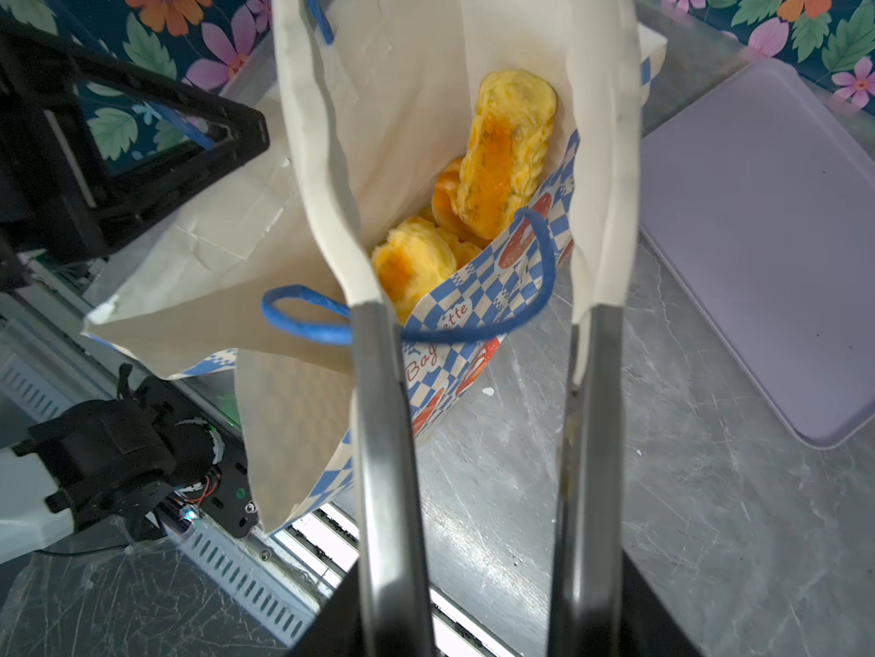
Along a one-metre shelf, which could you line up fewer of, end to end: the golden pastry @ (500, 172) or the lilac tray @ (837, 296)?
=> the lilac tray
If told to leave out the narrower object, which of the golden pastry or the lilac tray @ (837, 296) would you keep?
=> the lilac tray
